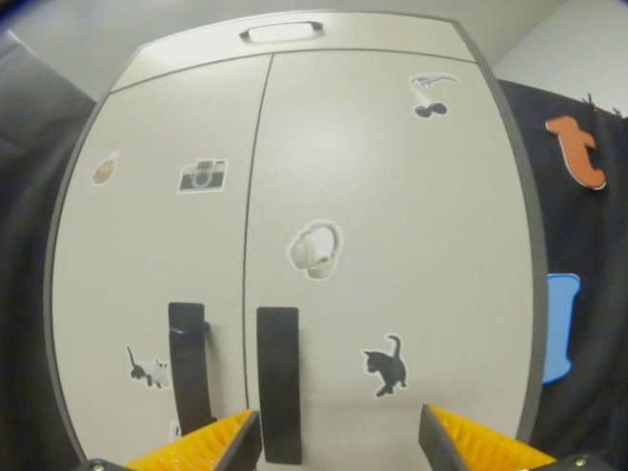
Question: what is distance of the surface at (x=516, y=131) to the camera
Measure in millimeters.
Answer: 259mm

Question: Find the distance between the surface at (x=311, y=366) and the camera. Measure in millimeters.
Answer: 224mm

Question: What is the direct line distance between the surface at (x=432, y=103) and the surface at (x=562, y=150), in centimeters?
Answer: 67.1cm

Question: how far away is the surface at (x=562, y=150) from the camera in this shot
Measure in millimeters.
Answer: 618mm

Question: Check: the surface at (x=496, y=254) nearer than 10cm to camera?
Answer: Nope

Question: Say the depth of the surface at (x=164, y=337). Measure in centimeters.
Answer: 24.3cm

